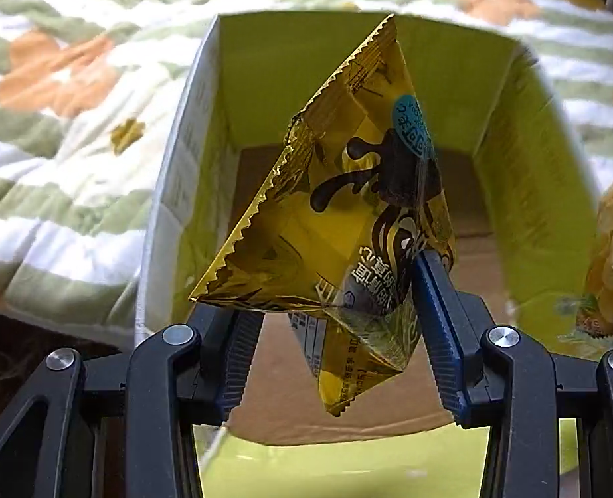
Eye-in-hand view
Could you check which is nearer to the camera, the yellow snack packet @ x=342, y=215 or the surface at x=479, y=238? The yellow snack packet @ x=342, y=215.
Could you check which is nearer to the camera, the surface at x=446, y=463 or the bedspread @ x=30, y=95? The surface at x=446, y=463.
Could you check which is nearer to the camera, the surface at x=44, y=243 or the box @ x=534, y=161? The box @ x=534, y=161.
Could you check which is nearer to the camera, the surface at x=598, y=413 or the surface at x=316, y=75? The surface at x=598, y=413.
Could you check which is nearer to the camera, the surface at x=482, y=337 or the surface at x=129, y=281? The surface at x=482, y=337.
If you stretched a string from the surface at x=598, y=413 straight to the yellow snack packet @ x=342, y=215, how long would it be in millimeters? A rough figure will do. 71 millimetres.
